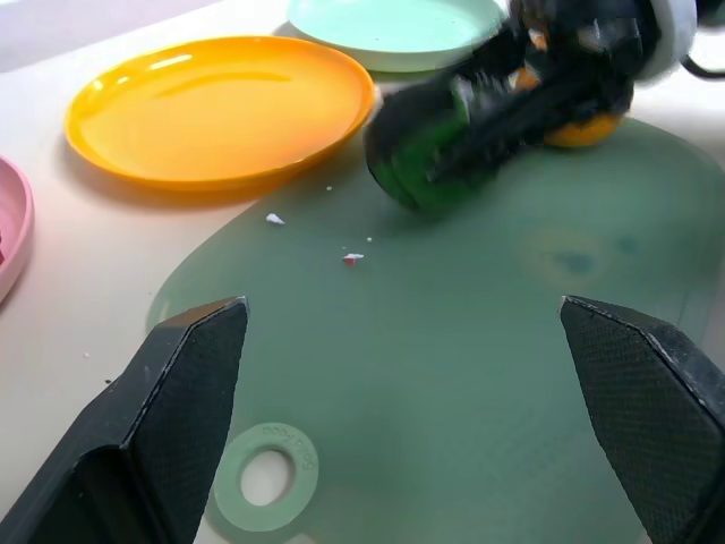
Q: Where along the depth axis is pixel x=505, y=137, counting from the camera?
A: About 0.191m.
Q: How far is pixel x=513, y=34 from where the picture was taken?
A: About 0.205m.
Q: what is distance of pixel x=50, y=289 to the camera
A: About 0.207m.
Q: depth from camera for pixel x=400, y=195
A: About 0.211m.
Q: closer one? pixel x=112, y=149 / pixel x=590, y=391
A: Pixel x=590, y=391.
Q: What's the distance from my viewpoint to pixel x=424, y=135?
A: About 0.193m.
